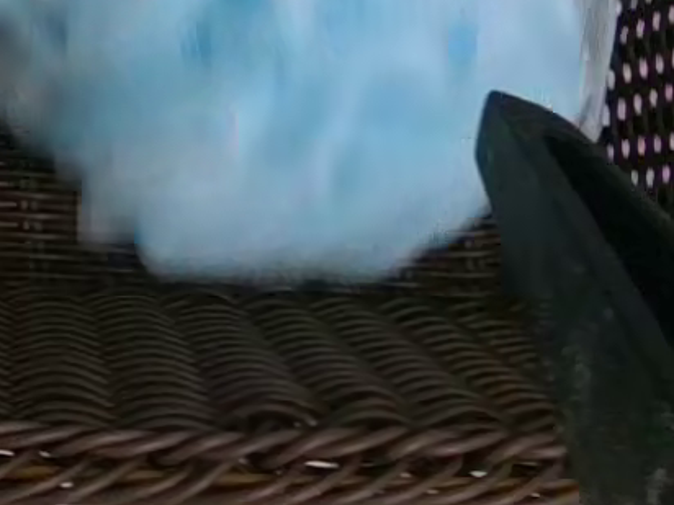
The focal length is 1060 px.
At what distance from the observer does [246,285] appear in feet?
1.029

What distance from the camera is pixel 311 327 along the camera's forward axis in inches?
11.30

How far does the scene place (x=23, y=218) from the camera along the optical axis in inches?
11.87

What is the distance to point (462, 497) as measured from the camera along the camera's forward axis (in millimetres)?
227

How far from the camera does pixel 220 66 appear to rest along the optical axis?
0.221 meters

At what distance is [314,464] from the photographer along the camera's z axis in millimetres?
218

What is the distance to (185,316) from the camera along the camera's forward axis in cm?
28.5

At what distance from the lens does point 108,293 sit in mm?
297

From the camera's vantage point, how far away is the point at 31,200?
302 mm
